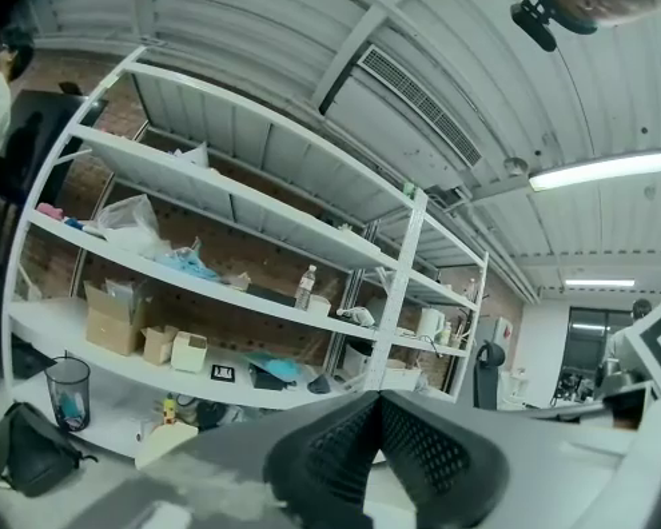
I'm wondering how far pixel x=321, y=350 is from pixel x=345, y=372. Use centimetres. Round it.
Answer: 26 cm
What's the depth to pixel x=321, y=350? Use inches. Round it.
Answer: Pixel x=321, y=350 sits about 60 in away.
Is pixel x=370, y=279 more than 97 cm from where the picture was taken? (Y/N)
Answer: Y
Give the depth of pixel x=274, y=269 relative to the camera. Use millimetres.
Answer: Roughly 1482 mm from the viewpoint.
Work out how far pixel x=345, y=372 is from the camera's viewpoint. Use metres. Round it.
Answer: Roughly 1.48 m.
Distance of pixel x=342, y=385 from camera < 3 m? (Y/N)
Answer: Y
